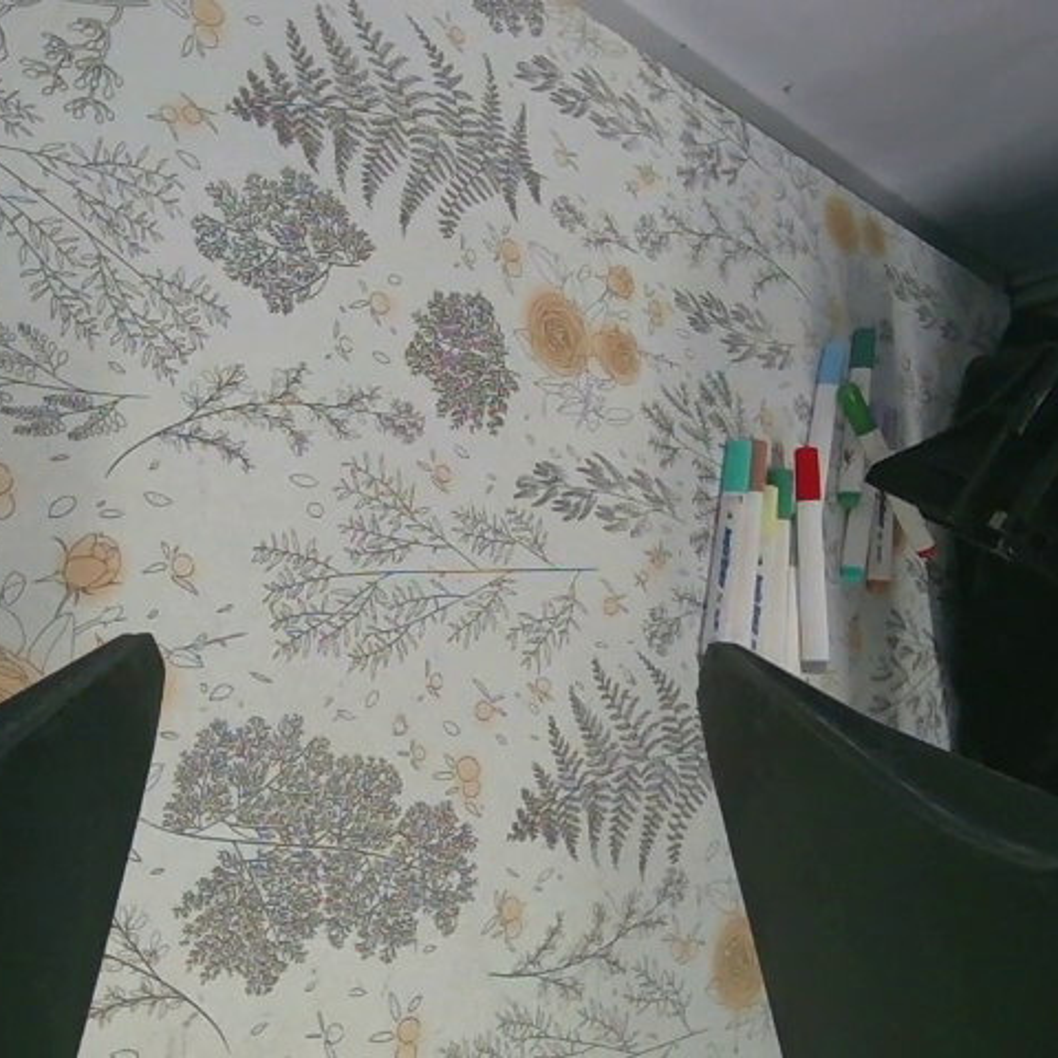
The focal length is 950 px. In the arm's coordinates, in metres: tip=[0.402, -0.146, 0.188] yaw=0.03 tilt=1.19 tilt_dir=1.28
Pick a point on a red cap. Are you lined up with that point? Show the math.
Red cap: at (810, 490)
Where the gripper would land if it went straight down: (77, 692)
Gap right in the picture ≈ 0.368 m
Gap up in the picture ≈ 0.116 m
Picture right, in the arm's axes = (cos(yaw), sin(yaw)) = (cos(0.03), sin(0.03)) = (1.000, 0.030)
Picture up, in the arm's axes = (-sin(yaw), cos(yaw)) = (-0.030, 1.000)
Move = gap right × picture right + gap up × picture up = 0.368 × (1.000, 0.030) + 0.116 × (-0.030, 1.000) = (0.365, 0.127) m
Goal = tip + move = (0.402, -0.146) + (0.365, 0.127) = (0.767, -0.019) m
Length of the move = √(0.365² + 0.127²) = 0.386 m
Lined up (within 0.02 m)? 0.386 ≥ 0.02, so no
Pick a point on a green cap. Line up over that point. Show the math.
Green cap: at (737, 452)
Where the gripper would land if it went straight down: (77, 692)
Gap right in the picture ≈ 0.324 m
Gap up in the picture ≈ 0.132 m
Picture right, in the arm's axes = (cos(yaw), sin(yaw)) = (cos(0.03), sin(0.03)) = (1.000, 0.030)
Picture up, in the arm's axes = (-sin(yaw), cos(yaw)) = (-0.030, 1.000)
Move = gap right × picture right + gap up × picture up = 0.324 × (1.000, 0.030) + 0.132 × (-0.030, 1.000) = (0.320, 0.142) m
Goal = tip + move = (0.402, -0.146) + (0.320, 0.142) = (0.722, -0.004) m
Length of the move = √(0.320² + 0.142²) = 0.350 m
Lined up before moving (within 0.02 m)? 0.350 ≥ 0.02, so no
